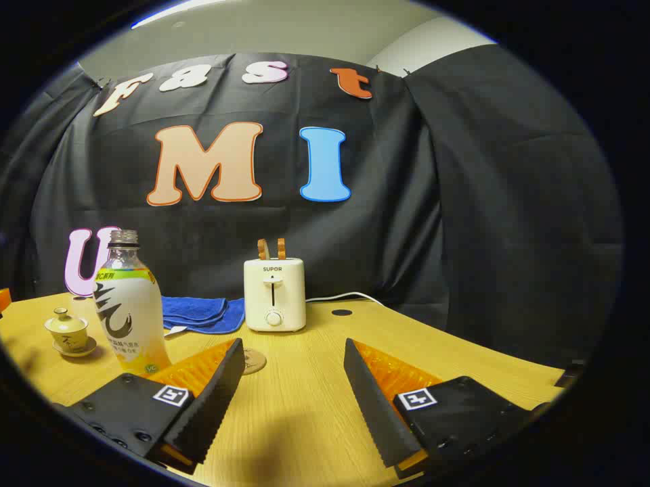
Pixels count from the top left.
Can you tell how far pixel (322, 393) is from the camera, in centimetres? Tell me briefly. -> I'd say 20.7 cm.
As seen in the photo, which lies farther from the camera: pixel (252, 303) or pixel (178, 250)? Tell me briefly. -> Pixel (178, 250), it's more distant.
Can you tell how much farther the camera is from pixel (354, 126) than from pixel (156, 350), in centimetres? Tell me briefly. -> 63.5 cm farther.
